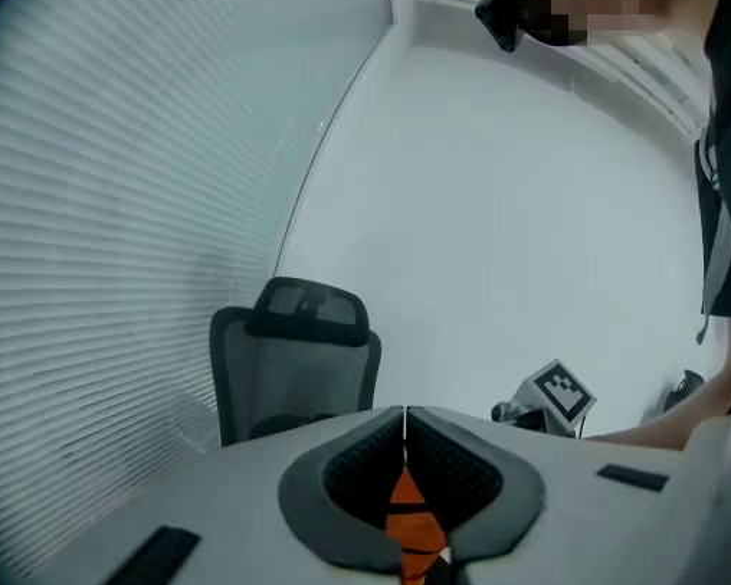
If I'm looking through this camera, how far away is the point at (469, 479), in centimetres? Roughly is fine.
~5 cm.
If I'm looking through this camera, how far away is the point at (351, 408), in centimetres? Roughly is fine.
~65 cm.
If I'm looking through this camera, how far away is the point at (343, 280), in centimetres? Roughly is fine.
~84 cm.
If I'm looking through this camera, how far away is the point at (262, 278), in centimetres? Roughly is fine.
~76 cm.
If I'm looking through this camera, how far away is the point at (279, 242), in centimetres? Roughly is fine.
~78 cm.
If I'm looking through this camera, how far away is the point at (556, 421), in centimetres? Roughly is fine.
~13 cm.
